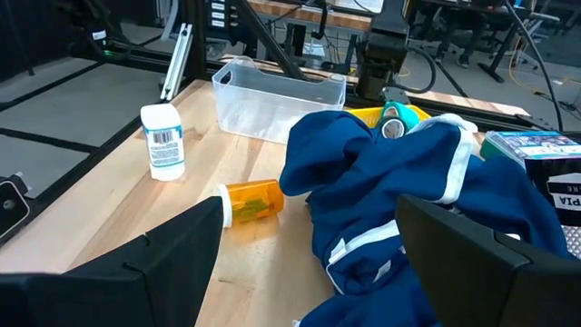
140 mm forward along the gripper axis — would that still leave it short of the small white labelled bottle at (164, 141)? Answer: Yes.
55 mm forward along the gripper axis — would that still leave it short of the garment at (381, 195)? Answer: Yes.
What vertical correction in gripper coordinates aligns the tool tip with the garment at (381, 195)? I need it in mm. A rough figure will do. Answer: 41 down
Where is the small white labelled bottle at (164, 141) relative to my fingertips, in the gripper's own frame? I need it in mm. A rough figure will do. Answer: 148 left, 36 down, 213 forward
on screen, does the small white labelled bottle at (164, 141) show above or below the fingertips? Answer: Above.
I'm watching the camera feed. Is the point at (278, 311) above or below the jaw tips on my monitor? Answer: Below.
